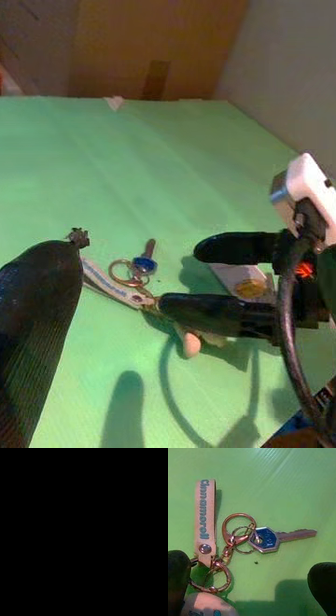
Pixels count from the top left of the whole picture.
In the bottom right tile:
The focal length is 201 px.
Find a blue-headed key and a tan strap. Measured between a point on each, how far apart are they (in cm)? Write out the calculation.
Blue-headed key: at (275, 537), depth ≈ 12.8 cm
Tan strap: at (201, 514), depth ≈ 13.2 cm
Difference across the image ≈ 5.1 cm
Depth difference = 13.2 - 12.8 = 0.4 cm
Total distance = √(difference across the image² + depth difference²) = √(5.1² + 0.4²) = 5.1 cm
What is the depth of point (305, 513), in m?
0.14
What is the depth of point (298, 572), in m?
0.12
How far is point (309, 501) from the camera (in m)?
0.15
